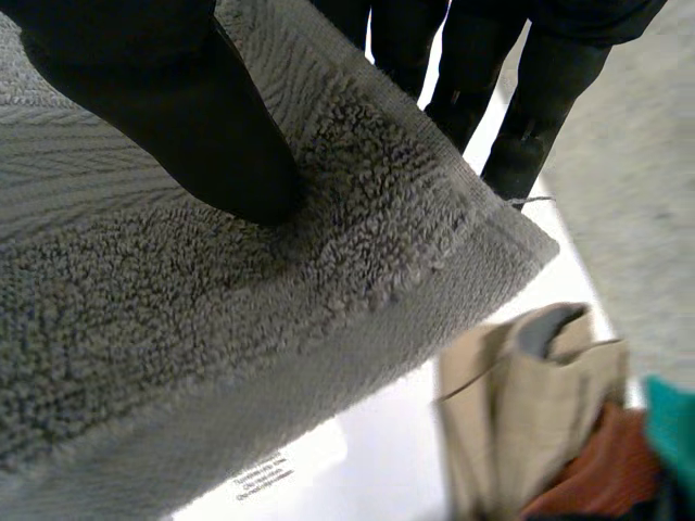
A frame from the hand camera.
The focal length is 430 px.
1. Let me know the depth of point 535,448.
Around 0.215 metres
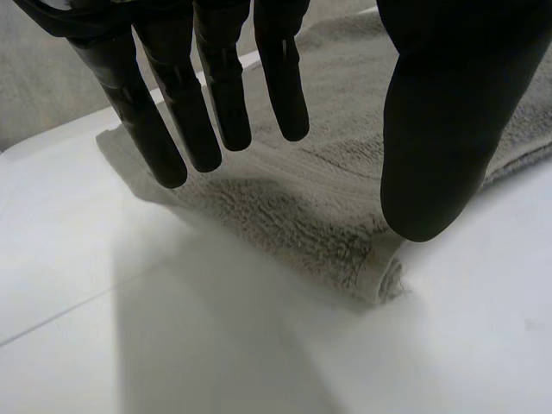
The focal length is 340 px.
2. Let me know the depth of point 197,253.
Around 0.185 metres
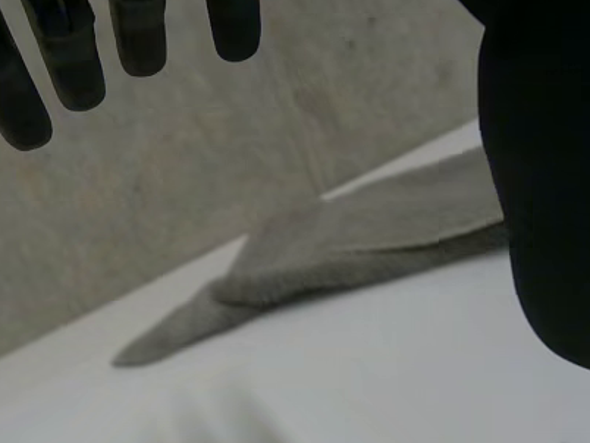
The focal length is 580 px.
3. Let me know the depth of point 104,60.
Around 0.617 metres
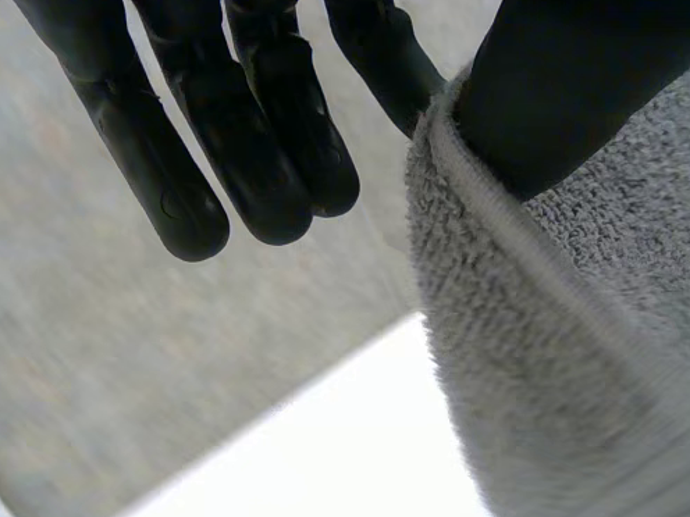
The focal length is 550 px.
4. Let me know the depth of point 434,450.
Around 0.501 metres
